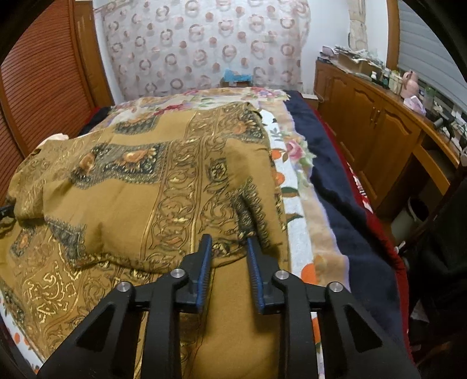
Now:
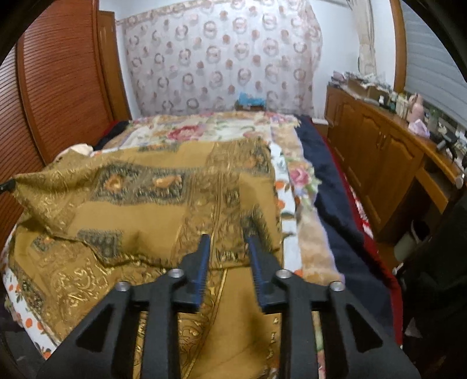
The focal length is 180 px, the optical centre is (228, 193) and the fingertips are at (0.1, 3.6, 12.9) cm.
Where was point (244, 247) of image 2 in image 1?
[238, 236]
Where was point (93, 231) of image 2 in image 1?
[61, 226]
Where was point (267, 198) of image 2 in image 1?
[263, 170]
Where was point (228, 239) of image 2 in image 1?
[214, 226]
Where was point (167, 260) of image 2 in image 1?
[137, 260]
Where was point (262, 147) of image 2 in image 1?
[252, 112]
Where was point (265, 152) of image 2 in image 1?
[256, 118]
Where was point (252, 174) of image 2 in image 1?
[242, 140]
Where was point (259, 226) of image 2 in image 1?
[254, 209]
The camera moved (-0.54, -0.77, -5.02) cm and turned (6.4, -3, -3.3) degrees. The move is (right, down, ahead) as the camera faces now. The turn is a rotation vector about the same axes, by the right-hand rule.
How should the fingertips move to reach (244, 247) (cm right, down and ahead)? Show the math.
Match in image 1: (238, 236)
Lens distortion: too large to triangulate
Depth: about 17.4 cm
Right of the camera: about 1.7 cm
Down from the camera: about 5.4 cm
Offset = (right, down, depth) - fingertips = (1.7, 5.4, 17.4) - (0.1, 3.6, 12.9) = (1.6, 1.8, 4.5) cm
Between the fingers? no
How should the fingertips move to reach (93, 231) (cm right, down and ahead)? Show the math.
Match in image 1: (61, 226)
Lens distortion: too large to triangulate
Depth: about 19.1 cm
Right of the camera: about -18.3 cm
Down from the camera: about 5.1 cm
Offset = (right, down, depth) - fingertips = (-18.3, 5.1, 19.1) - (0.1, 3.6, 12.9) = (-18.4, 1.5, 6.2) cm
Between the fingers? no
